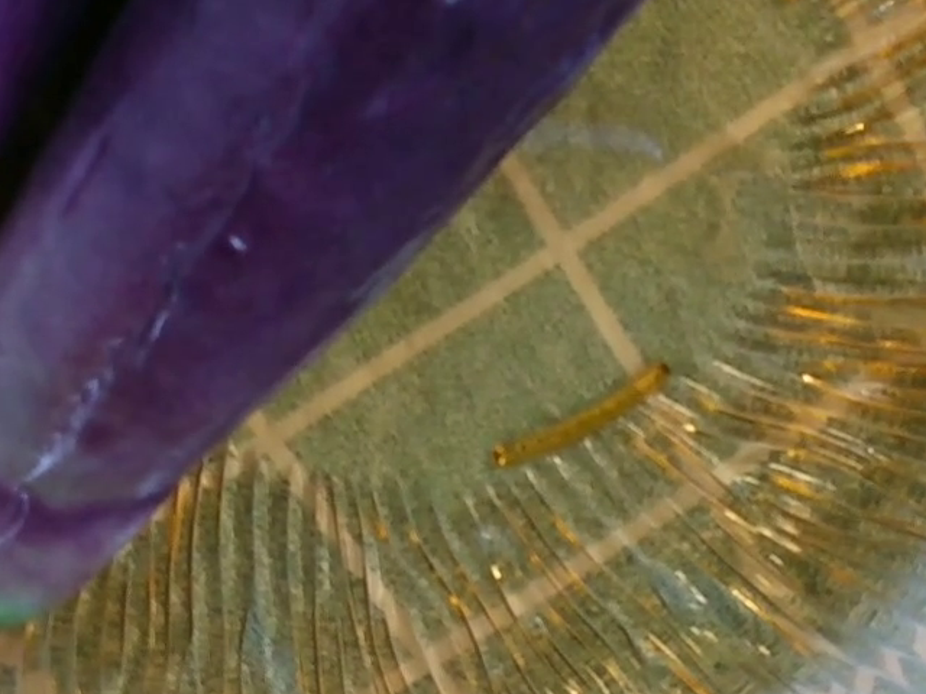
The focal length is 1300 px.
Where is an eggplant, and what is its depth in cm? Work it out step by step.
Pixel: (303, 107)
Edges: (42, 157), (285, 379)
Apparent size = √((285 − 42)² + (379 − 157)²) = 329 px
True size ≈ 3.6 cm
Distance = focal length × true size / apparent size = 1300 × 3.6 / 329 = 14.2 cm
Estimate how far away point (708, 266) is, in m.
0.181
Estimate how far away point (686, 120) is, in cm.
17.6
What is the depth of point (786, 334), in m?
0.183
